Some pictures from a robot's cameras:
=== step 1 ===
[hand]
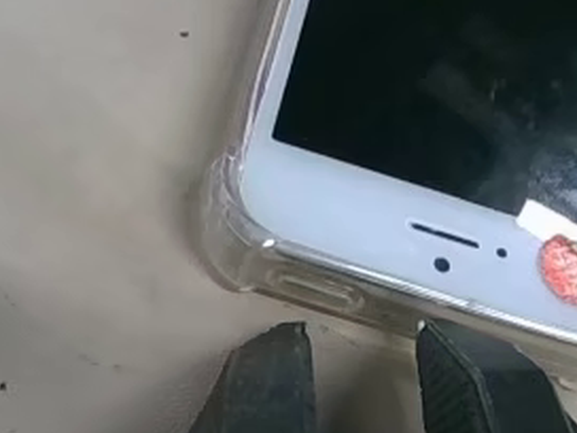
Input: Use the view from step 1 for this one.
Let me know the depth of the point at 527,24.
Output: 12.8 cm
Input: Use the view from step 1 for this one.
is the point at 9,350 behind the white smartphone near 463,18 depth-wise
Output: no
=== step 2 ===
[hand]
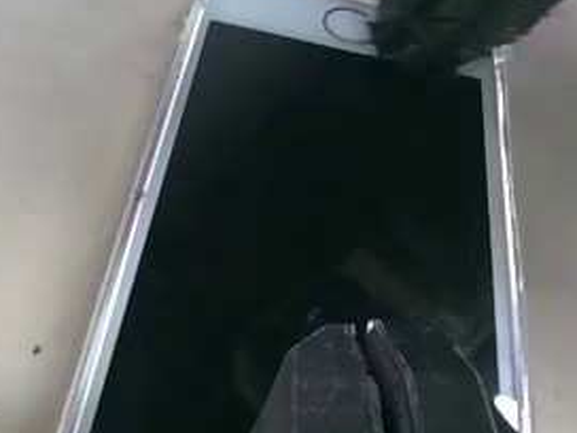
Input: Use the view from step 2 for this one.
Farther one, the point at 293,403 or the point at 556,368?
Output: the point at 556,368
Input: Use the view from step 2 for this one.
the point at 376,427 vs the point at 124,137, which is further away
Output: the point at 124,137
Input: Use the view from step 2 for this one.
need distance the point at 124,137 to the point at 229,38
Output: 2.5 cm
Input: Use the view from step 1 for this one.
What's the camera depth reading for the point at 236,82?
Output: 12.3 cm
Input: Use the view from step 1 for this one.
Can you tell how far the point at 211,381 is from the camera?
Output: 9.8 cm
